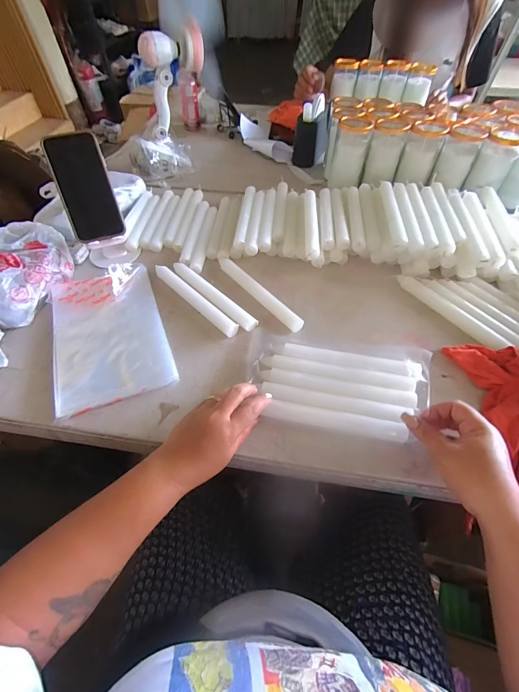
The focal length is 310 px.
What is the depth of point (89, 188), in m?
0.498
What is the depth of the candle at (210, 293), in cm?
51.4
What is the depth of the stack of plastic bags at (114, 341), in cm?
47.4
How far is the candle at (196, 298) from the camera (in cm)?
51.2
